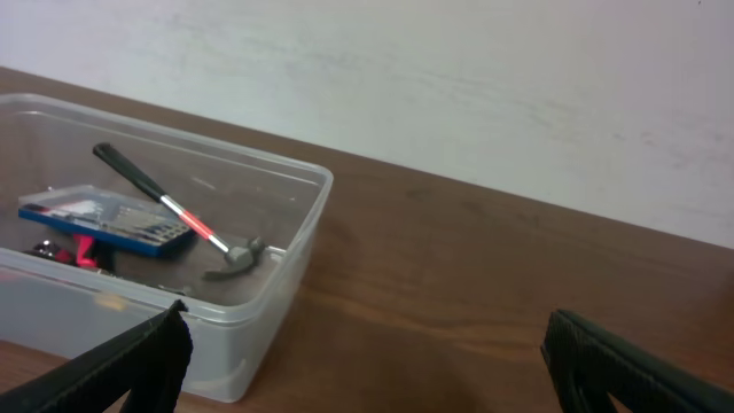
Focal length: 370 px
1. Which sits further from the lens, the point at x=351, y=384 or the point at x=159, y=22?
[A] the point at x=351, y=384
[B] the point at x=159, y=22
B
2. the point at x=496, y=361 further than 0.1 meters from cam
[A] Yes
[B] No
A
3. How far is the point at x=568, y=266 from me, looking through this camera?
[A] 4.133 meters
[B] 0.452 meters
[C] 1.977 meters
[D] 0.945 meters
B
